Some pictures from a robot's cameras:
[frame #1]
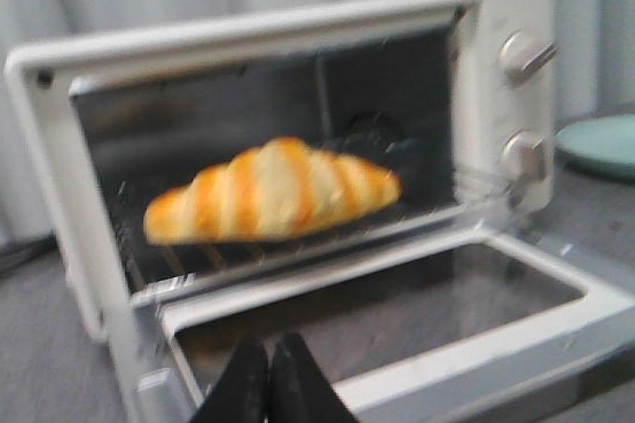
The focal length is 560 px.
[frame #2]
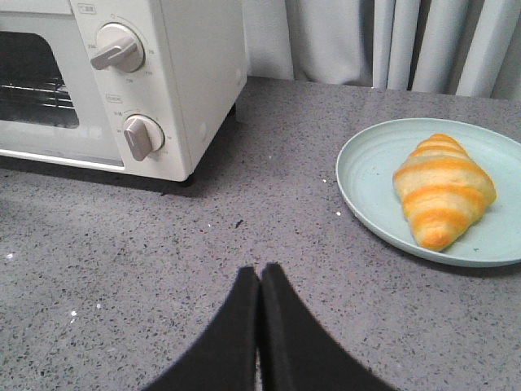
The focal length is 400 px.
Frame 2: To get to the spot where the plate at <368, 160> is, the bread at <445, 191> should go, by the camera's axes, 3.8 centimeters left, 3.3 centimeters up and 10.0 centimeters forward.
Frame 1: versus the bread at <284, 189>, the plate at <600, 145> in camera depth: farther
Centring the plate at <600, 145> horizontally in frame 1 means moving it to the left.
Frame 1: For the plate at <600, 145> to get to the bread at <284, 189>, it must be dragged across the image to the left.
